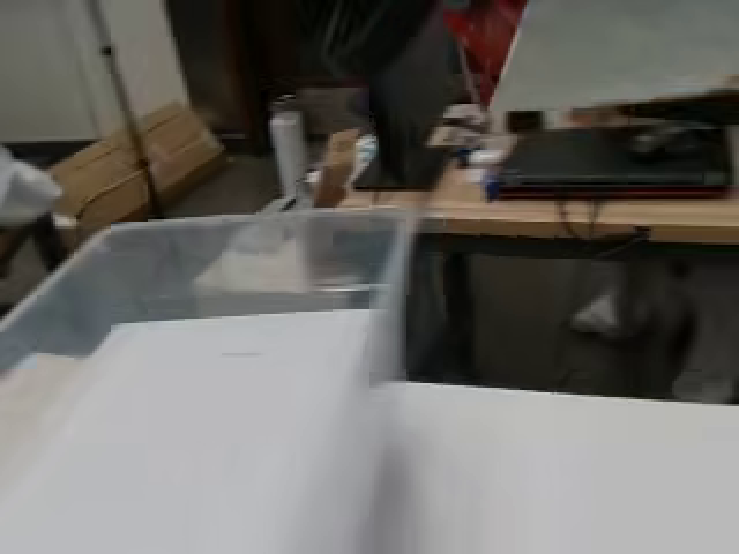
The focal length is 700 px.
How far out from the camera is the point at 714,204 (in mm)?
1016

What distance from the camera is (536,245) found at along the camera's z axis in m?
1.078

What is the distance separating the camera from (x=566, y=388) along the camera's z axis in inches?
69.29

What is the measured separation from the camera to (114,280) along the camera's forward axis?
2.021ft

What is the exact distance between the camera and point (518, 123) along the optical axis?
4.441 ft

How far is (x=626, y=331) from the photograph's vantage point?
6.184 feet

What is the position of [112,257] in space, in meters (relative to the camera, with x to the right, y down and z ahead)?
(-0.224, -0.017, 0.605)

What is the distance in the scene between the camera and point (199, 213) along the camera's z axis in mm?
2913

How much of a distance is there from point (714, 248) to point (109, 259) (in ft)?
2.652

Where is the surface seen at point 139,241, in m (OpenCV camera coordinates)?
(-0.197, -0.030, 0.597)

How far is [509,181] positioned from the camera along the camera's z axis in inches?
44.03

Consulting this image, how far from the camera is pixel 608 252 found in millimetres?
1040

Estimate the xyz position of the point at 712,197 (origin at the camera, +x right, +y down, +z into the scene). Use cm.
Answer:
(49.5, -11.6, 103.1)
